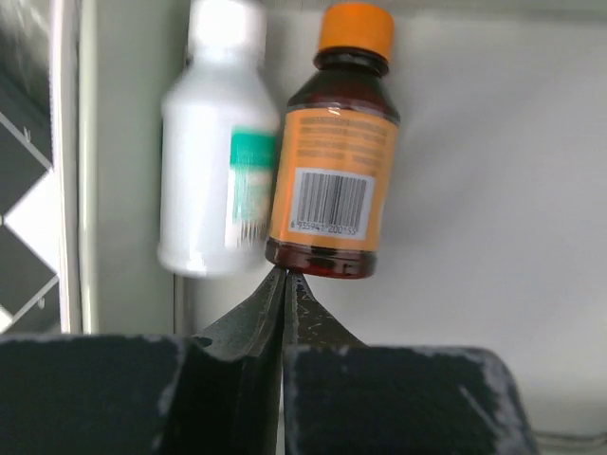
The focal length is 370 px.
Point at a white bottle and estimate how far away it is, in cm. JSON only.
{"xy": [220, 113], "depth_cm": 13.1}
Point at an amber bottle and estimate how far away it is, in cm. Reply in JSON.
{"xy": [342, 116], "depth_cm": 13.0}
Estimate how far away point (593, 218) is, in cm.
17.6
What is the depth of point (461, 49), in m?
0.165
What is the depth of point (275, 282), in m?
0.121
